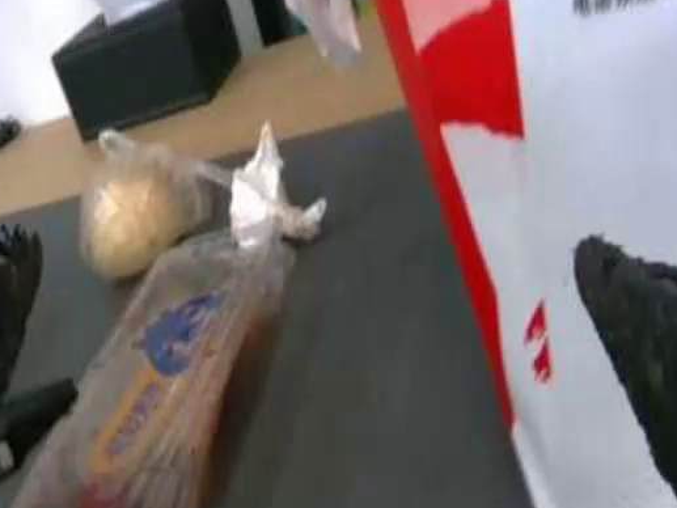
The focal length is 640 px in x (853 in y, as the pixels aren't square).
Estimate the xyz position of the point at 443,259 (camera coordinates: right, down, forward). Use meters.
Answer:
(0.062, 0.003, 0.400)

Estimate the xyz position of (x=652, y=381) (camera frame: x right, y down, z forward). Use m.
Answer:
(0.049, 0.015, 0.108)

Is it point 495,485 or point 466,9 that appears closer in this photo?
point 466,9

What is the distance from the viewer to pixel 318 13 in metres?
0.289

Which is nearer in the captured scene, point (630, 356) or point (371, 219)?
point (630, 356)

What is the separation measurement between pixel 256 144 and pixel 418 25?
416mm

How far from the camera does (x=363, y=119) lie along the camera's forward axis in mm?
574

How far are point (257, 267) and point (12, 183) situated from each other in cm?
57.3

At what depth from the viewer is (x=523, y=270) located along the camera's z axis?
0.215m

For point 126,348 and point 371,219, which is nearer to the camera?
point 126,348

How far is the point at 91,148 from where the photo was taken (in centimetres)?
80.5

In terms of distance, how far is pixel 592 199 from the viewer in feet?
0.633

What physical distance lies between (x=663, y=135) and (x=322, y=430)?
0.661ft

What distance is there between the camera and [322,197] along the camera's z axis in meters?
0.501

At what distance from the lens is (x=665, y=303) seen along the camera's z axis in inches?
4.14

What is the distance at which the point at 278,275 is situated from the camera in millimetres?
406

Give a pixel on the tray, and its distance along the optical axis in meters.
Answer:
(383, 413), 0.328 meters

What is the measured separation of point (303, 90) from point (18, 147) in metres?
0.513
